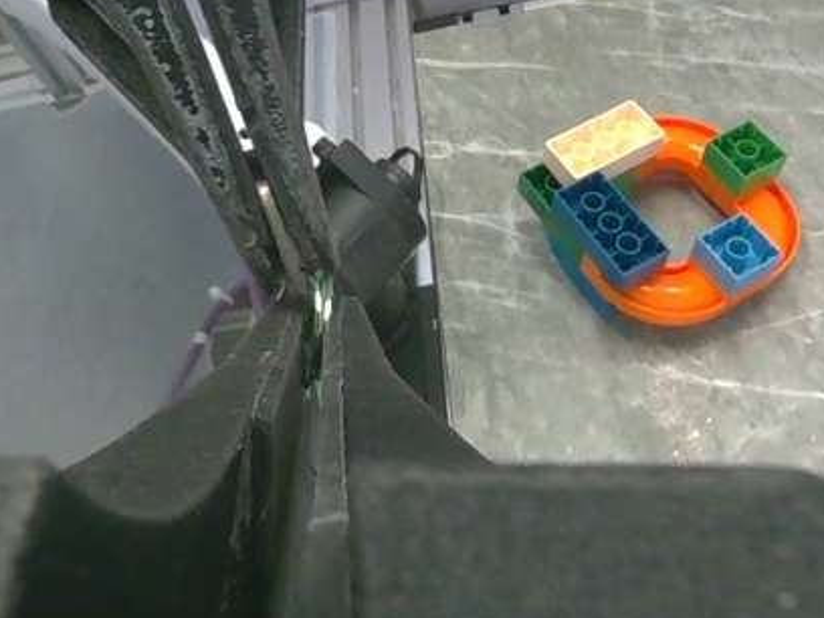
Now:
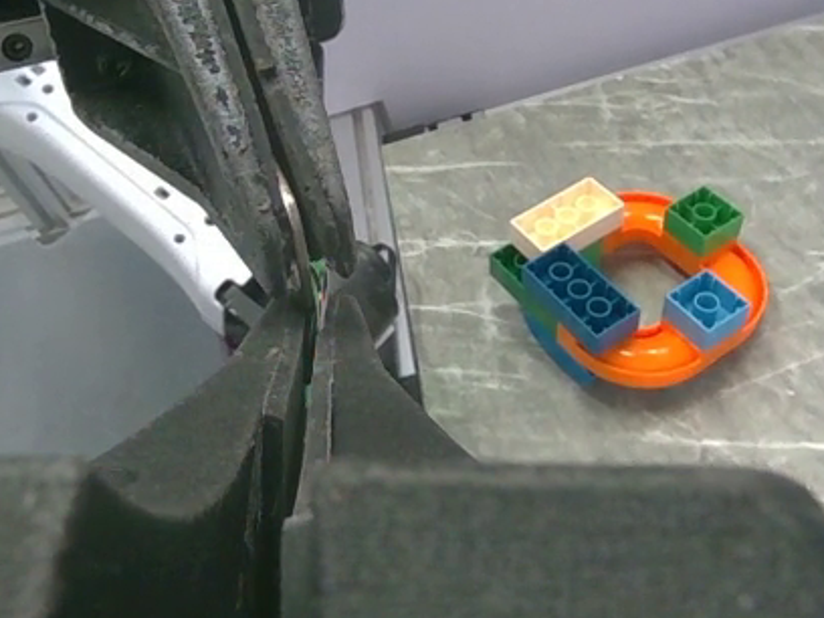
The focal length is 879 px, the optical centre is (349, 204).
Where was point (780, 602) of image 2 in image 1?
on the gripper
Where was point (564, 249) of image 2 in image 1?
[598, 177]
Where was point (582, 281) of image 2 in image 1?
[614, 214]
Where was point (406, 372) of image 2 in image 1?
[425, 282]
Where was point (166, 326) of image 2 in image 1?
[181, 212]
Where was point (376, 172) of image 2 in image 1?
[405, 64]
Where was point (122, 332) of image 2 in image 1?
[138, 212]
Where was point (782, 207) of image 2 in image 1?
out of view
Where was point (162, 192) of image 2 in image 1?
hidden
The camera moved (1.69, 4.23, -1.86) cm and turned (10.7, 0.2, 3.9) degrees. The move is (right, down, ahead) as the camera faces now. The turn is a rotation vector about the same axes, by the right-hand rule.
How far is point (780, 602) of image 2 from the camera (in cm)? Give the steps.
Match in image 1: it moves with the camera, so can't triangulate
Depth by eye ≈ 3.0 cm
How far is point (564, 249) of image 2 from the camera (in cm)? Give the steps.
Match in image 1: (598, 177)
Lens distortion: small
With the camera's turn undone = (598, 177) rotated by (-10.7, -0.2, -3.9) degrees = (600, 325)
Shift in y = 325 - 249 = 76 px
Pixels from centre = 325 - 204 = 121 px
Depth = (focal length * move down - pixels from centre * move ahead) / shift = (879 * 4.23 - 121 * (-1.86)) / 76 = (3718.17 - (-225.06)) / 76 = 3943.23 / 76 = 51.9 cm
